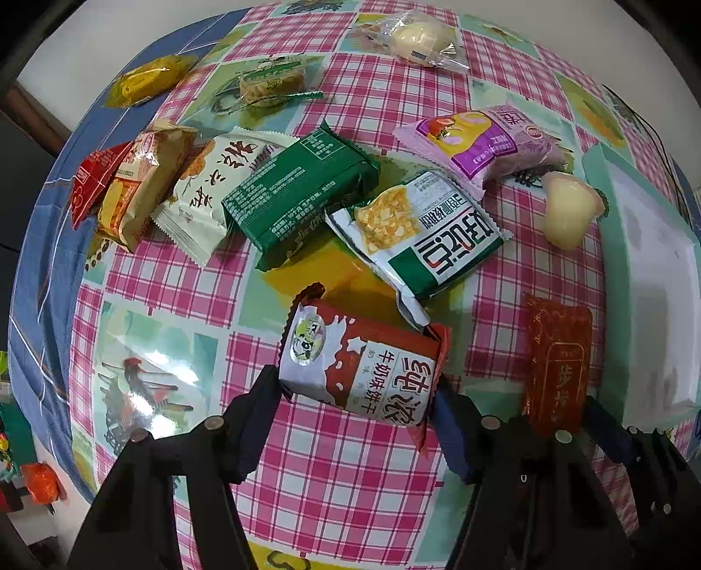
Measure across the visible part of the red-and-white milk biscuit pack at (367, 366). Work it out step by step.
Real size ≈ 6.5 cm
Opposite edges: (283, 338), (434, 388)
Size in the image = √((434 − 283)² + (388 − 338)²) = 159 px
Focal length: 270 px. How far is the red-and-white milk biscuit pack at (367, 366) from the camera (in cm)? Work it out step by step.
Distance = focal length × real size / size in the image = 270 × 6.5 / 159 = 11.0 cm
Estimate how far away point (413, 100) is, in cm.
15.7
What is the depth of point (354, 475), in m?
0.117
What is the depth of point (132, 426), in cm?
12.3
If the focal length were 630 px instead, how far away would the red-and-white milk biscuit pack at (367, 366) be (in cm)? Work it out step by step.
Distance = focal length × real size / size in the image = 630 × 6.5 / 159 = 25.8 cm
